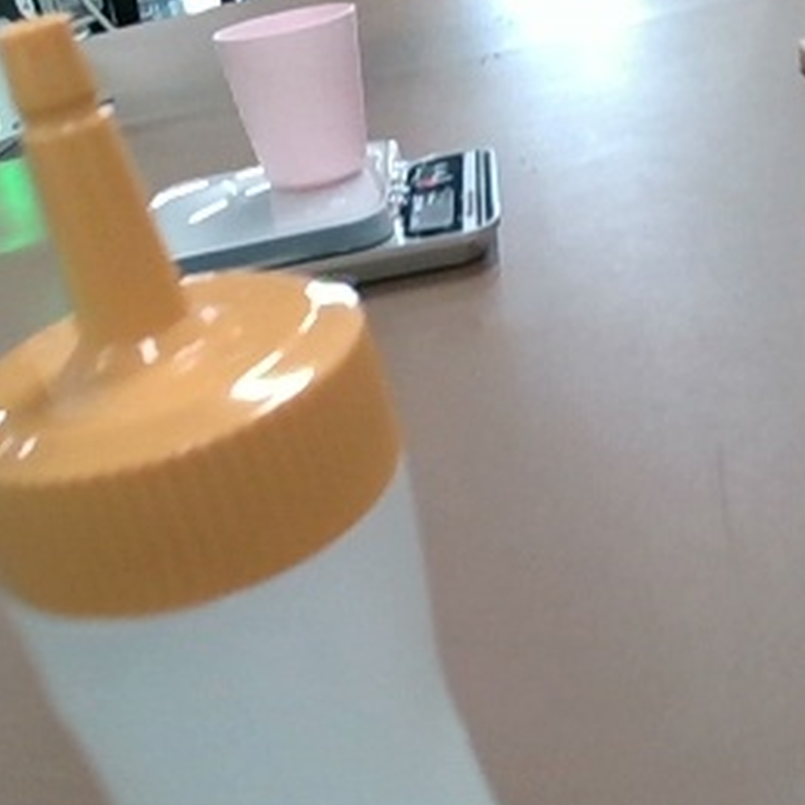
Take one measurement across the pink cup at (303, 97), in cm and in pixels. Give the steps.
Physical size ≈ 6.6 cm
Edges: (236, 109), (361, 88)
Apparent size = sqrt((361 - 236)^2 + (109 - 88)^2) = 127 px
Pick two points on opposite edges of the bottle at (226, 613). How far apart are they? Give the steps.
Physical size ≈ 4.6 cm
Edges: (41, 674), (416, 551)
Apparent size = sqrt((416 - 41)^2 + (674 - 551)^2) = 395 px
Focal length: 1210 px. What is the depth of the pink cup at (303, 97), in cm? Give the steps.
Distance from the camera = focal length * physical size / apparent size = 1210 * 6.6 / 127 = 62.9 cm
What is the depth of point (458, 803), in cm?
15.8
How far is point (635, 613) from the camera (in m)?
0.328
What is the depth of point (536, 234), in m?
0.611
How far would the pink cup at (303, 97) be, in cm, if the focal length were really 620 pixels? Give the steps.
Distance from the camera = focal length * physical size / apparent size = 620 * 6.6 / 127 = 32.2 cm
